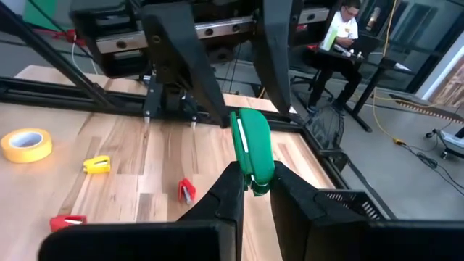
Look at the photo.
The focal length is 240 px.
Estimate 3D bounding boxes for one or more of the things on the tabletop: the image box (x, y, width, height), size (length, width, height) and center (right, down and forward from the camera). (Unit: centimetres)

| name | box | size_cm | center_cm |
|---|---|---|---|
| yellow stapler | [83, 155, 27, 19] | [3.8, 2.3, 1.6] | [-22.8, 6.0, 39.8] |

